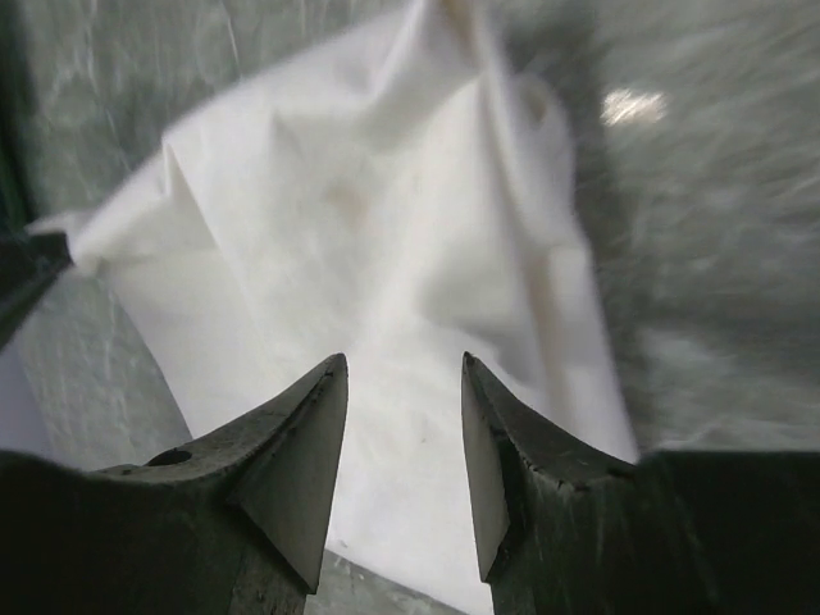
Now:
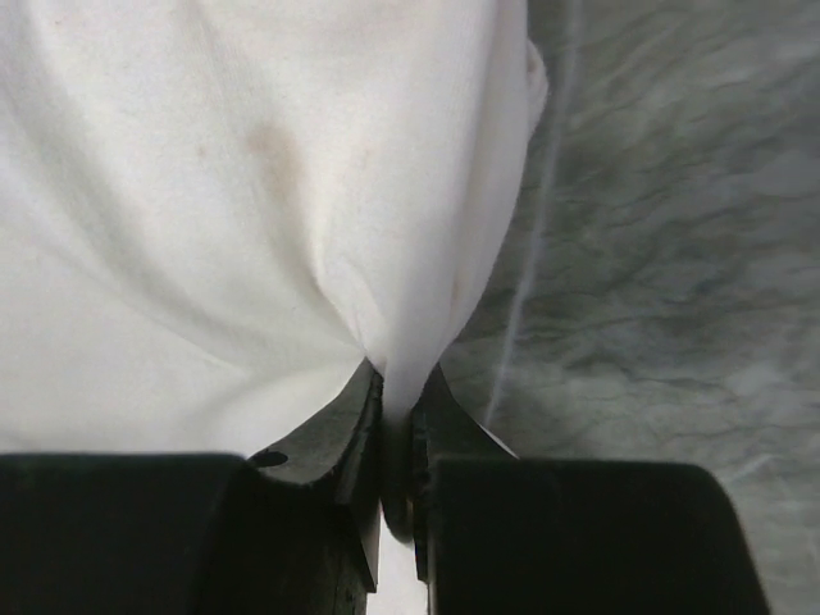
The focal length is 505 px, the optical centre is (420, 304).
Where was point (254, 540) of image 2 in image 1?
on the gripper
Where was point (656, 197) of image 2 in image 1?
out of view
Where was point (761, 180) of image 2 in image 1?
out of view
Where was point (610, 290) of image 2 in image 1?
out of view
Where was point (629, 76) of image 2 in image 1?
out of view
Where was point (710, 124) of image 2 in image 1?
out of view
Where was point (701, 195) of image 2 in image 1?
out of view
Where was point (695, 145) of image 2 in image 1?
out of view
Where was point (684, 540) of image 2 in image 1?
on the gripper
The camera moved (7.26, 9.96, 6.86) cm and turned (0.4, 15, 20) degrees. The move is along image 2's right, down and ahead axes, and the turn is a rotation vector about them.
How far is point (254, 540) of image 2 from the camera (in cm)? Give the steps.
Same point in image 1: it moves with the camera, so can't triangulate
Depth by eye ≈ 3.7 cm
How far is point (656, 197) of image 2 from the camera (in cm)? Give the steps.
Same point in image 1: out of view, so can't triangulate
Depth by eye ≈ 12.5 cm
